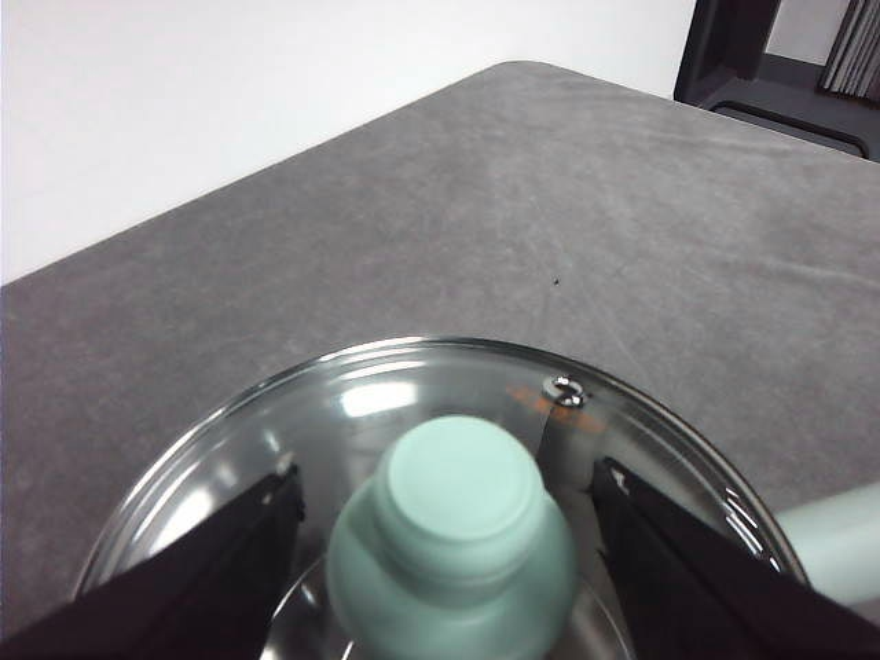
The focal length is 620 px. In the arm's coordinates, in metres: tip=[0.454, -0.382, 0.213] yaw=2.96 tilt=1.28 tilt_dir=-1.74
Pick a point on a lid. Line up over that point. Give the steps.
Lid: at (334, 411)
Spot straight below the gripper: (455, 480)
Gap right in the picture ≈ -0.035 m
Gap up in the picture ≈ 0.048 m
Picture right, in the arm's axes = (cos(yaw), sin(yaw)) = (cos(2.96), sin(2.96)) = (-0.984, 0.181)
Picture up, in the arm's axes = (-sin(yaw), cos(yaw)) = (-0.181, -0.984)
Move = gap right * picture right + gap up * picture up = -0.035 * (-0.984, 0.181) + 0.048 * (-0.181, -0.984) = (0.026, -0.054) m
Target = tip + move = (0.454, -0.382) + (0.026, -0.054) = (0.480, -0.436) m
Length of the move = sqrt(0.026^2 + (-0.054)^2) = 0.060 m
Lined up before moving (within 0.02 m)? 0.060 >= 0.02, so no
